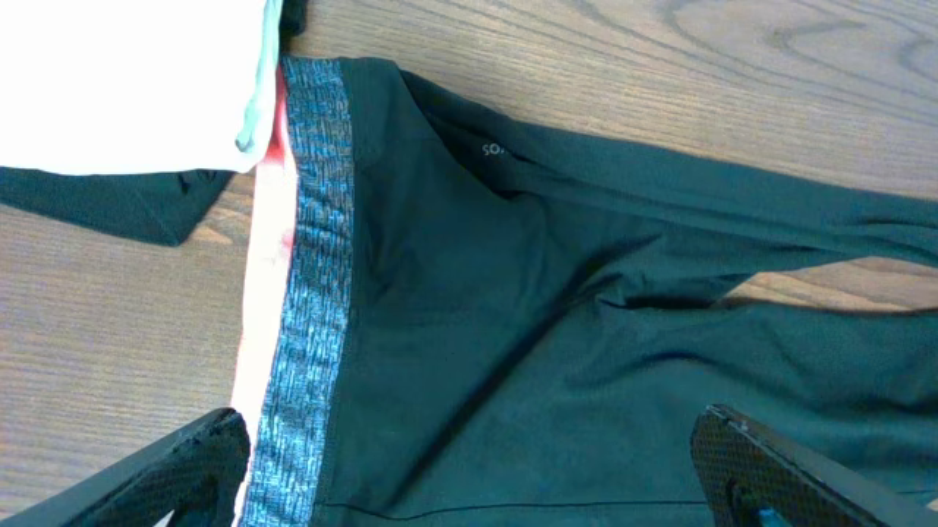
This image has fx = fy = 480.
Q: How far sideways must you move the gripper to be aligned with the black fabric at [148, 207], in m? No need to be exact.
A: left: 0.19 m
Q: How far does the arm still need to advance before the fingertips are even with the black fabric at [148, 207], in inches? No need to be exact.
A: roughly 8 in
